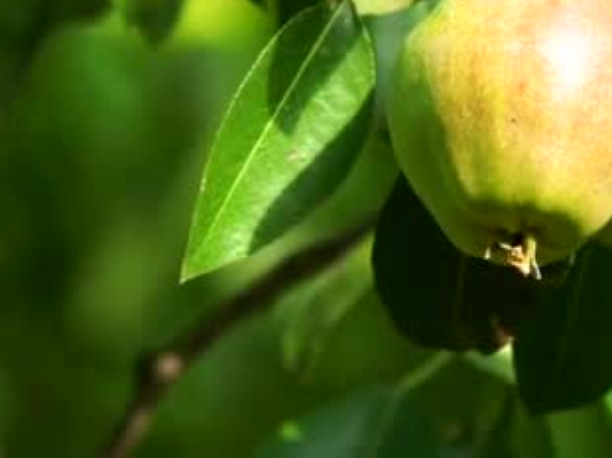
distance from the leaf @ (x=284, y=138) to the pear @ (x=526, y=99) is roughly 9.6 cm
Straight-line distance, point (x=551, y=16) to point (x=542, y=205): 4.1 cm.
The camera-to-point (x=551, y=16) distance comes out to 77.5 cm.
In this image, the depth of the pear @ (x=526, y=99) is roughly 76.2 cm.
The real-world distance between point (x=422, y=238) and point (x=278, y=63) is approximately 7.2 cm.
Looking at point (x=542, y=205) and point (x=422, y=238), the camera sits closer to point (x=542, y=205).
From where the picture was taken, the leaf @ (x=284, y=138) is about 83.9 cm away.
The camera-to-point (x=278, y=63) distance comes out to 84.4 cm.
